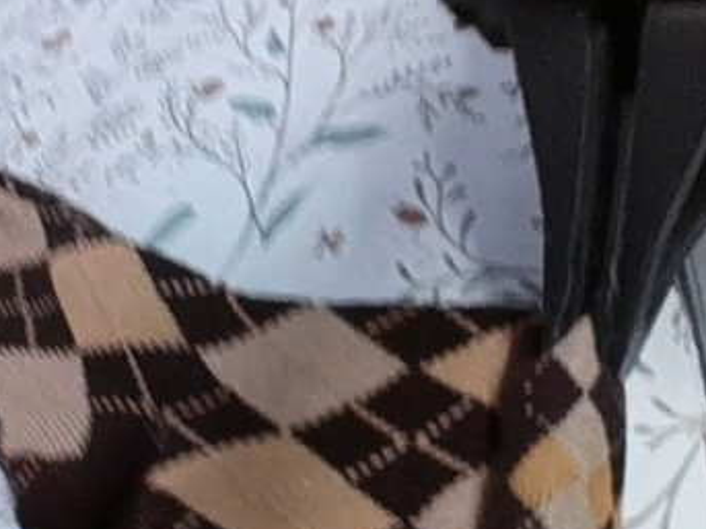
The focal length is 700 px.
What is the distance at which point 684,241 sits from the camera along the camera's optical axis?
0.498 ft

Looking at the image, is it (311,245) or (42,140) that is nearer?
(311,245)

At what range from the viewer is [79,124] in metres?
0.269

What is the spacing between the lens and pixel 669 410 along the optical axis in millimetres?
157

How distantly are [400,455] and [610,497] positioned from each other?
0.049 m

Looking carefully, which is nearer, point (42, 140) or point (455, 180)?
point (455, 180)

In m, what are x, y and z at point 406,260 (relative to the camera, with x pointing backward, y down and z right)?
(-0.198, -0.001, 0.015)

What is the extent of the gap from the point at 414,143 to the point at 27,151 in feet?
0.516

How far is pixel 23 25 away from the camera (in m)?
0.342

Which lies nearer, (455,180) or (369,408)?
(369,408)

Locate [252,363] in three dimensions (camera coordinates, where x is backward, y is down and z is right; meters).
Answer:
(-0.174, 0.025, -0.025)

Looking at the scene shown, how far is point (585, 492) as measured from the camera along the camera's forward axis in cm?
11.8

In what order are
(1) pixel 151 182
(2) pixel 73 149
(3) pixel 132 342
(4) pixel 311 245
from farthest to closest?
(2) pixel 73 149 → (1) pixel 151 182 → (4) pixel 311 245 → (3) pixel 132 342

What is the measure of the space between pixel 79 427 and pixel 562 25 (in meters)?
0.146

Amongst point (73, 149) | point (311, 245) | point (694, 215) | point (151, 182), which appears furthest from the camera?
point (73, 149)

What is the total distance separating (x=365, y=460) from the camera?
154 millimetres

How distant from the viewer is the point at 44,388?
174 mm

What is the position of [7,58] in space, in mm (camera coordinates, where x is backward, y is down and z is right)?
(-322, -109, -176)

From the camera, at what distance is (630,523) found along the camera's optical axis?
5.59 inches

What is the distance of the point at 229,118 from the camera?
0.828ft

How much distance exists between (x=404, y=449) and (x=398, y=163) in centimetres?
10.2

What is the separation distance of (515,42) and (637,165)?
37mm

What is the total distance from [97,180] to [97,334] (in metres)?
0.084
